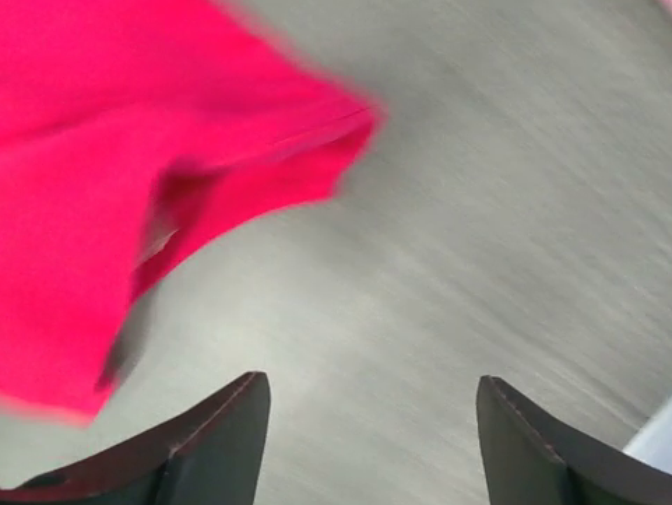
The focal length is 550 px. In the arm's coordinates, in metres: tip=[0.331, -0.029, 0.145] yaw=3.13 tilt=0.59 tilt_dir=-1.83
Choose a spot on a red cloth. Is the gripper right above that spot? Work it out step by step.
Red cloth: at (92, 108)
Where the gripper would land: (329, 278)
Offset right in the image ~ -0.100 m
Offset up in the image ~ 0.079 m
Image right, in the arm's axes = (cos(yaw), sin(yaw)) = (cos(3.13), sin(3.13)) = (-1.000, 0.012)
Image up, in the arm's axes = (-sin(yaw), cos(yaw)) = (-0.012, -1.000)
Move = offset right * image right + offset up * image up = -0.100 * (-1.000, 0.012) + 0.079 * (-0.012, -1.000) = (0.099, -0.080) m
Target = tip + move = (0.331, -0.029) + (0.099, -0.080) = (0.430, -0.109) m
Length of the move = sqrt(0.099**2 + (-0.080)**2) = 0.127 m
Lined up (within 0.02 m)? 0.127 >= 0.02, so no
